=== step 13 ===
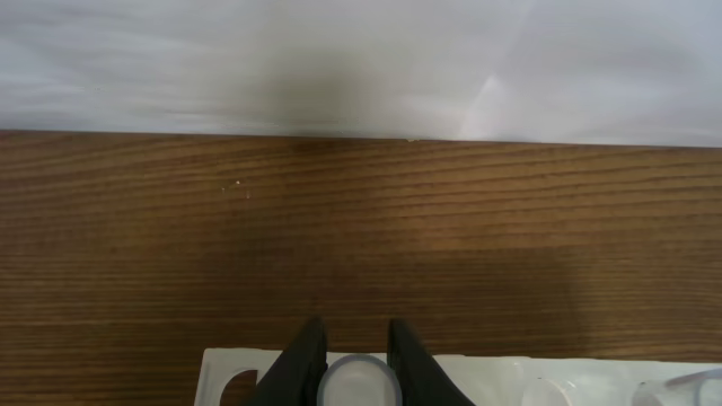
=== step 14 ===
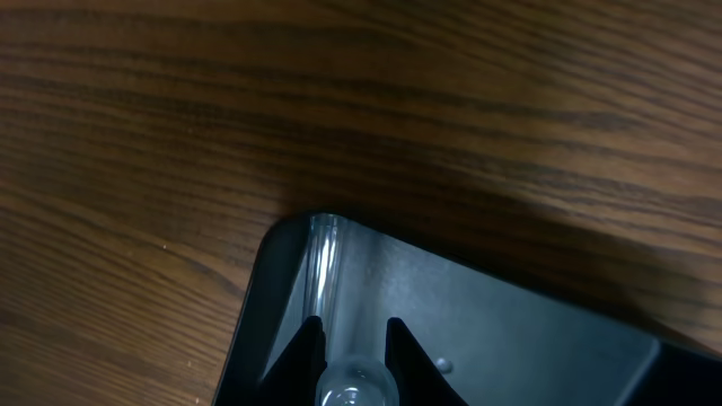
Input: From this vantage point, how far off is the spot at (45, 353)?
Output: 8.0 inches
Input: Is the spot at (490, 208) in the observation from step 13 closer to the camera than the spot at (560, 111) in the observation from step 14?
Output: no
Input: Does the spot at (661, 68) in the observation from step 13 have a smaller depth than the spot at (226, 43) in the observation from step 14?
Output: no
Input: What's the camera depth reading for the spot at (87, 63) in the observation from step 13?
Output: 7.8 inches
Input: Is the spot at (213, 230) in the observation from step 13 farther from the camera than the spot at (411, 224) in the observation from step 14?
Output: yes
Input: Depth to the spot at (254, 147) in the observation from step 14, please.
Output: 6.5 inches
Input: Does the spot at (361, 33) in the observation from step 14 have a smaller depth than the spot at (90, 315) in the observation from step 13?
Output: yes
